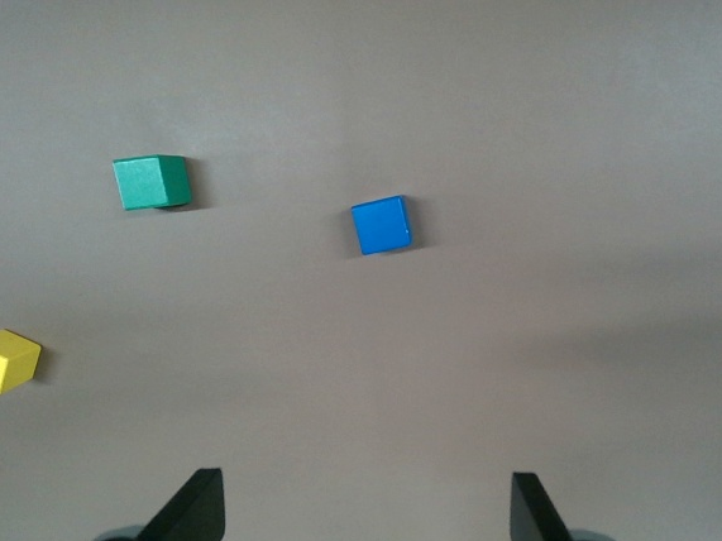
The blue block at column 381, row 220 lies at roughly 0.48 meters from the camera.
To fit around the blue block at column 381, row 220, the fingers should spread 0.05 meters.
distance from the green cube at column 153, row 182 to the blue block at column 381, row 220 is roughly 0.23 meters
